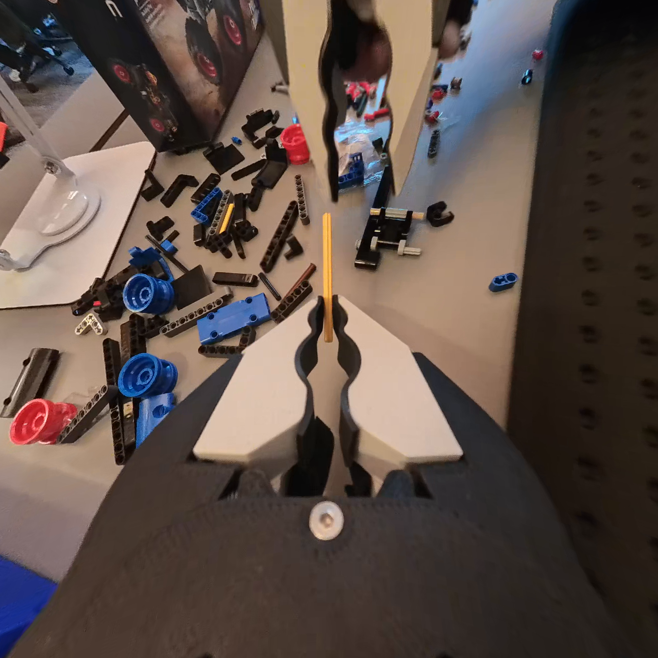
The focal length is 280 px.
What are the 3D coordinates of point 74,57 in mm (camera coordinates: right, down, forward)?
(-2426, -2592, 2632)

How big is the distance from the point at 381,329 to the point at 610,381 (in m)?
0.12

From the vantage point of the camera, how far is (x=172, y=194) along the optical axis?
28.4cm

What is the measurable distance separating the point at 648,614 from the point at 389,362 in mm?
135

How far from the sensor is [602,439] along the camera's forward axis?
0.12m

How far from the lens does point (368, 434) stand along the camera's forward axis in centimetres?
6.8

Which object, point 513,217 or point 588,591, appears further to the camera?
point 513,217

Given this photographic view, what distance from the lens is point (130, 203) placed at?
0.30m

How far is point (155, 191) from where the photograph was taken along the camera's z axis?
29.4 cm

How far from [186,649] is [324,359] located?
0.15 meters

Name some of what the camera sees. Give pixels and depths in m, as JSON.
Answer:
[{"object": "red wheel", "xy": [32, 422], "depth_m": 0.199}, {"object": "small blue connector", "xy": [502, 281], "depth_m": 0.176}, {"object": "long yellow axle", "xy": [327, 263], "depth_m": 0.151}, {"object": "blue panel", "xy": [233, 315], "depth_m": 0.208}, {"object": "grey table", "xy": [445, 321], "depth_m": 0.180}, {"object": "black perforated board", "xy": [587, 321], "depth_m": 0.144}]

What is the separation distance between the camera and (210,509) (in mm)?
51

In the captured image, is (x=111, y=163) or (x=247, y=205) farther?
(x=111, y=163)

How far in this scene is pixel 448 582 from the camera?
42mm

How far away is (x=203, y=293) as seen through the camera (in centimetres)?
22.4

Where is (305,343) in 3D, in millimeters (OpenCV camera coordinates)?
(-8, 5, 100)

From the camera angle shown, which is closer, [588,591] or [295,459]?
[588,591]

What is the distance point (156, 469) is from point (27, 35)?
4.53 m
